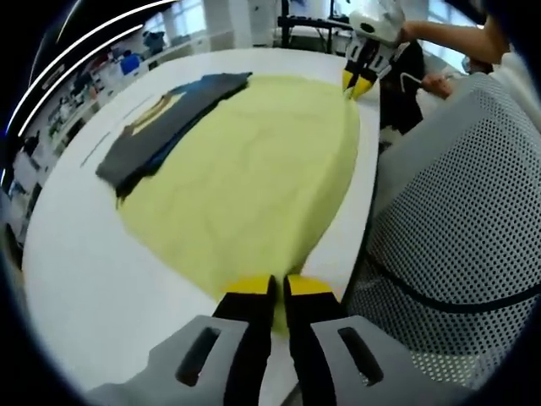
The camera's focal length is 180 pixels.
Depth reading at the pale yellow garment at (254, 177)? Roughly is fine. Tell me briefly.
Around 17 cm.

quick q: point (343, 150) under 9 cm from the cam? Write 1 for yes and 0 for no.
0

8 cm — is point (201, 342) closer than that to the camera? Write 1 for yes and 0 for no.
1

